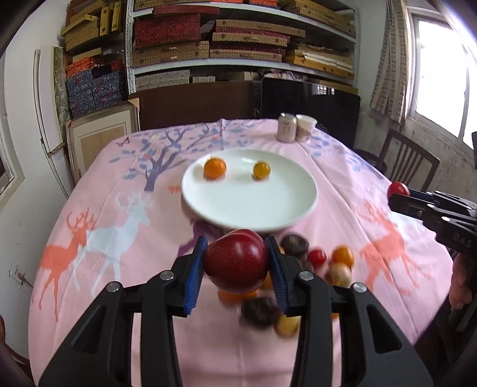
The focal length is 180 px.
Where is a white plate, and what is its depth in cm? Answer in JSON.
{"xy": [232, 202], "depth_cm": 33.2}
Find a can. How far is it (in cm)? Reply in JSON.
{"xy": [287, 121], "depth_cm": 54.1}
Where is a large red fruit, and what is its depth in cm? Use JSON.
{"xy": [235, 261], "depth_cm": 9.2}
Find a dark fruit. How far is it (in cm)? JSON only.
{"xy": [261, 312], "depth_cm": 15.8}
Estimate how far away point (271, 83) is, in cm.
107.8
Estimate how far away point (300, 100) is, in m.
1.172
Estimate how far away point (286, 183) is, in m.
0.378
